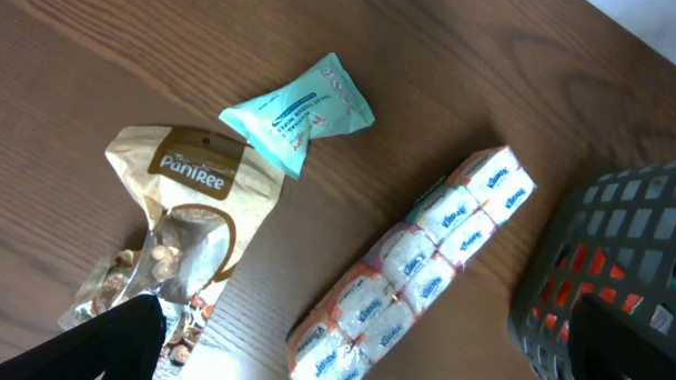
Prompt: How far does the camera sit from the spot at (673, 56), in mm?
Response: ~438 mm

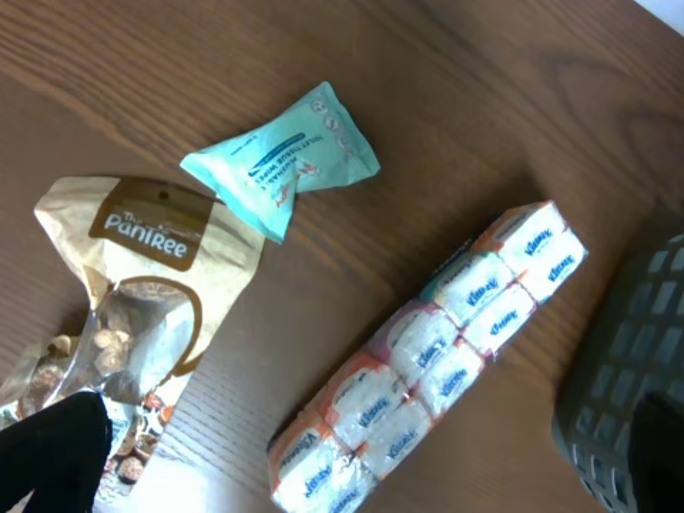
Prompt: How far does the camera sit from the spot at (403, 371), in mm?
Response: ~307 mm

